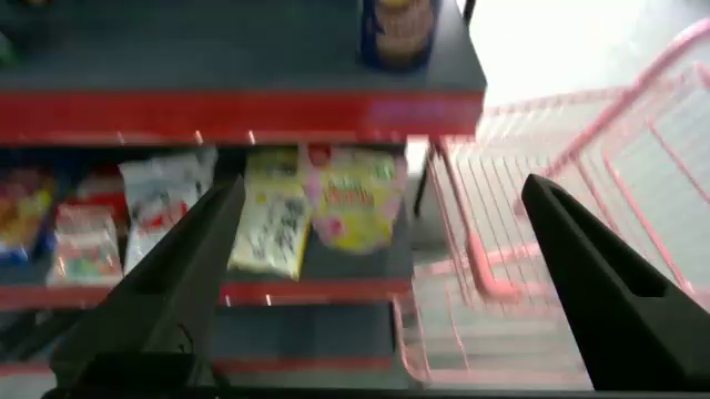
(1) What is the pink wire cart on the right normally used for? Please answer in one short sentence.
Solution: It is normally used for carrying goods while shopping.
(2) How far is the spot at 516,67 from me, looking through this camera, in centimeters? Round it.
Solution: ~200 cm
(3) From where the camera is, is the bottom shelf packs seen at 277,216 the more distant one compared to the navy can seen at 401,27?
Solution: yes
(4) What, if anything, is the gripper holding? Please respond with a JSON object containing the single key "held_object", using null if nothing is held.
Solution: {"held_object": null}
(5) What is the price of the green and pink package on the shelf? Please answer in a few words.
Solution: Cannot tell from the photo.
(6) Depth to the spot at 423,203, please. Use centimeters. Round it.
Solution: ~129 cm
